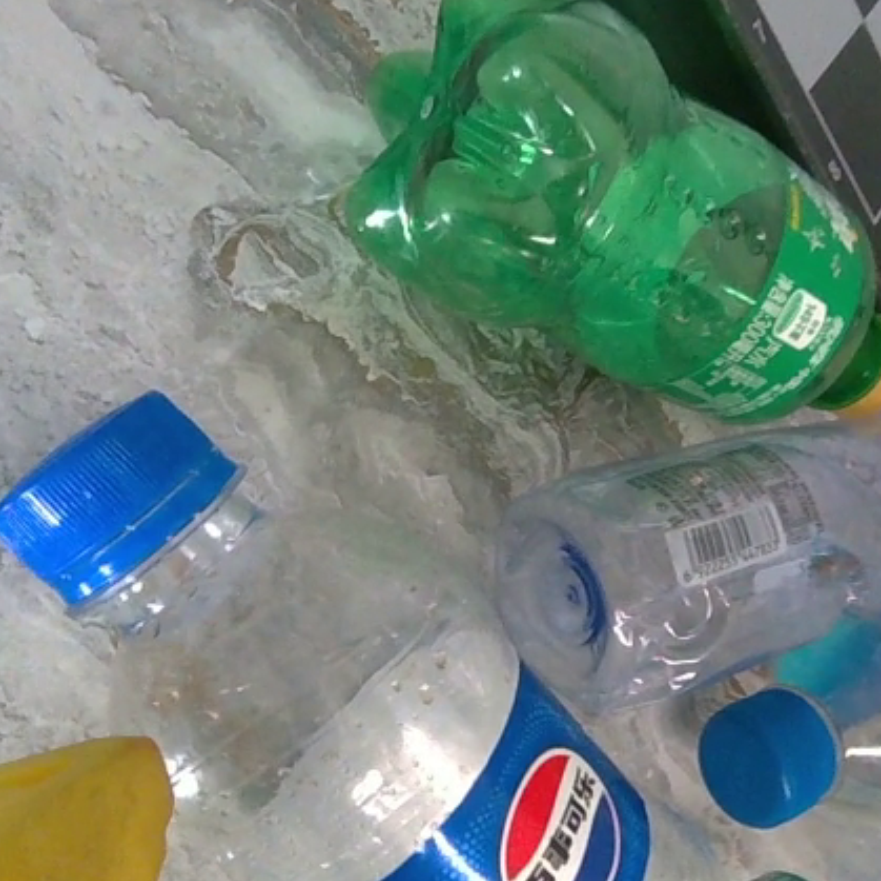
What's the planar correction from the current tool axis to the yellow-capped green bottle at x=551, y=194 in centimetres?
About 0.4 cm left and 5.4 cm up.

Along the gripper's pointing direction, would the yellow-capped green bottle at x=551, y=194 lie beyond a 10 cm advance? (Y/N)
N.

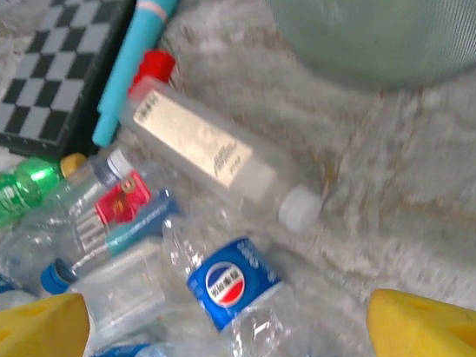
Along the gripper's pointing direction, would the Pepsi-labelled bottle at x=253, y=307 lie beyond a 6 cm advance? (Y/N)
Y.

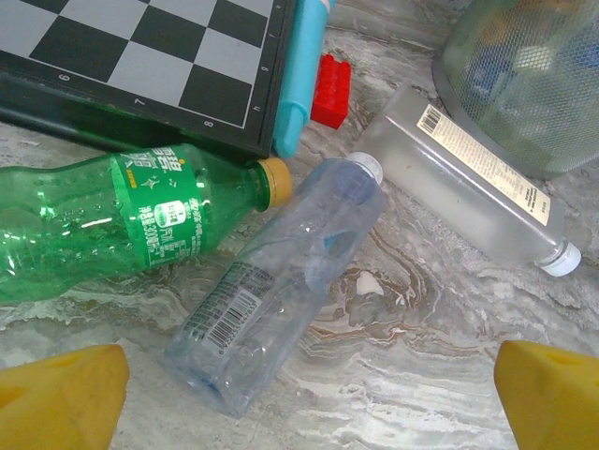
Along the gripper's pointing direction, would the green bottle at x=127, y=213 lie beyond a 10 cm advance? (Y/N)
N.

